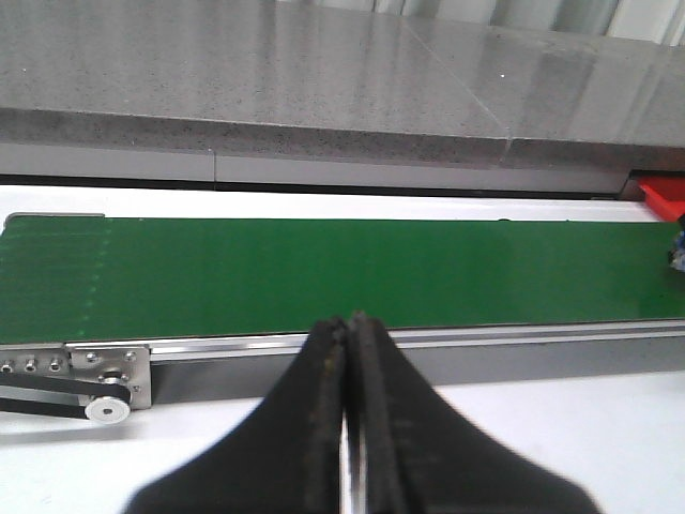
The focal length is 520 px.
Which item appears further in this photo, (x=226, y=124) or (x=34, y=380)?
(x=226, y=124)

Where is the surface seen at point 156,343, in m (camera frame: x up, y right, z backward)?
(-0.077, -0.131, -0.370)

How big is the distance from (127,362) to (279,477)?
34.7 cm

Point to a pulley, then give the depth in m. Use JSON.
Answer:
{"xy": [106, 407], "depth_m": 0.358}

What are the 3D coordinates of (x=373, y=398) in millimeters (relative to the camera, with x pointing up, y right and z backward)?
(-25, 5, -81)

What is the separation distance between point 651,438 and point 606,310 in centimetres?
11.1

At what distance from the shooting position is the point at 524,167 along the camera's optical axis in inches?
28.24

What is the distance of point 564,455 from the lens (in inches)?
16.51

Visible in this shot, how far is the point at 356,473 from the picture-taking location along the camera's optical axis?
0.094 metres

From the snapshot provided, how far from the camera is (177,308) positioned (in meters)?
0.395

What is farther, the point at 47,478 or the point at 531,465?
the point at 47,478

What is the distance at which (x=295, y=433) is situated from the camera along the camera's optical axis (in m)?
0.071

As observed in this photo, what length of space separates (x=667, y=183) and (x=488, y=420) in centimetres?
54.8

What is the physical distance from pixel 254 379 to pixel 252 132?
305 mm

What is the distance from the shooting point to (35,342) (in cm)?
35.2

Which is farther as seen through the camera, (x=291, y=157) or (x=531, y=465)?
(x=291, y=157)

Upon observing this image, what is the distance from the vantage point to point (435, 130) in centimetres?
67.5

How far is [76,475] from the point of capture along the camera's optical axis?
0.355 meters
